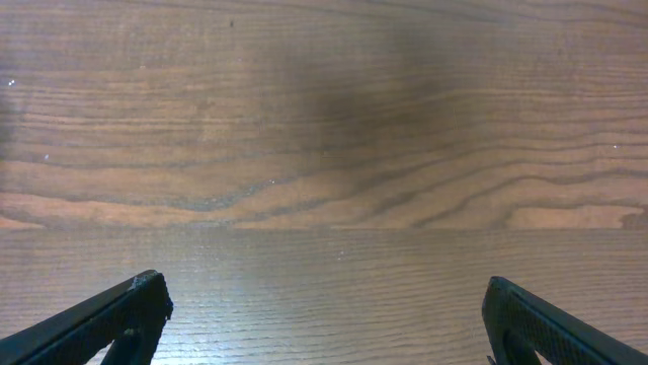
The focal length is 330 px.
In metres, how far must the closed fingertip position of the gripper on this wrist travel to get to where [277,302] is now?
0.166

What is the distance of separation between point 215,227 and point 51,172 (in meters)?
0.135

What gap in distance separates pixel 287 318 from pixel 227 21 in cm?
25.5

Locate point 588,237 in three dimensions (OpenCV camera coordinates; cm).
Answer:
(22.6, 4.8, 27.5)

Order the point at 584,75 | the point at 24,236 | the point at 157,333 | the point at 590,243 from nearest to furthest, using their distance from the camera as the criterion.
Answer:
the point at 157,333
the point at 24,236
the point at 590,243
the point at 584,75

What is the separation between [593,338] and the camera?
60 millimetres

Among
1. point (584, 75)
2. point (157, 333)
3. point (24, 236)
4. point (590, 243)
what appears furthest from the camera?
point (584, 75)

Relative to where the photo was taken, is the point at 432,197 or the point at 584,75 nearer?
the point at 432,197

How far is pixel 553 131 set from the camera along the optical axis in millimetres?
292

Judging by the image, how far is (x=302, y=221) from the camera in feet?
0.854

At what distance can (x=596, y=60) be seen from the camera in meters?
0.310

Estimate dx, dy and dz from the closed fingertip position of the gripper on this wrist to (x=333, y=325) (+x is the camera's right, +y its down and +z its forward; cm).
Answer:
(1.0, 7.4, 15.2)

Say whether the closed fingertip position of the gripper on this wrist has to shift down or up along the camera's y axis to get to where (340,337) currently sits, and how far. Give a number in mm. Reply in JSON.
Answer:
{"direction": "down", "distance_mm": 82}

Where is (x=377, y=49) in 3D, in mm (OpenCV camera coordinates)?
(51, -118, 295)

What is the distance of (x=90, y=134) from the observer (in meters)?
0.262

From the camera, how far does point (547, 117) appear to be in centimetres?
29.4

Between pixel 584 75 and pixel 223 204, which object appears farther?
pixel 584 75

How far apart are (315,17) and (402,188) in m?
0.172

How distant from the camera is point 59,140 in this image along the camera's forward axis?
259 mm

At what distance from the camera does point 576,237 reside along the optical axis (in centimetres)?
27.4

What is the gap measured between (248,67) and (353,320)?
22.4 centimetres

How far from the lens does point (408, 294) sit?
10.05 inches

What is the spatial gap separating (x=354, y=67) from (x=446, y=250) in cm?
17.4

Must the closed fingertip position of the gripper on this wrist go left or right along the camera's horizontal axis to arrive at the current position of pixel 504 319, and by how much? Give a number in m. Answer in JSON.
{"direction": "right", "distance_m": 0.047}

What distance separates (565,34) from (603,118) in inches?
3.44

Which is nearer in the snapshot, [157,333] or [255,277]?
[157,333]

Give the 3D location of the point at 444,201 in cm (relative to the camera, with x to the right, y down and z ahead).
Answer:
(10.3, 1.7, 27.2)
